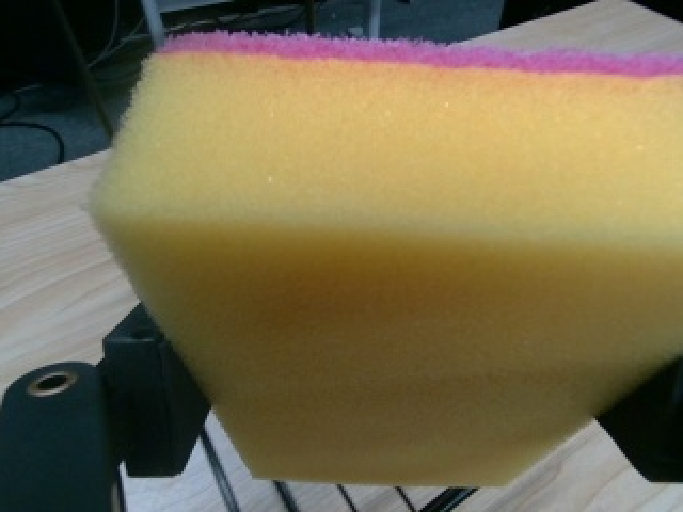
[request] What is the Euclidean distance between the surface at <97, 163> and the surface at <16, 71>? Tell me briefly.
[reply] Best guess: 134.3 centimetres.
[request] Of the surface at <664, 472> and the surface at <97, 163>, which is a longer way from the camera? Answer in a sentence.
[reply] My answer is the surface at <97, 163>.
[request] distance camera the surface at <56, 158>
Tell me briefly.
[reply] Roughly 128.0 centimetres from the viewpoint.
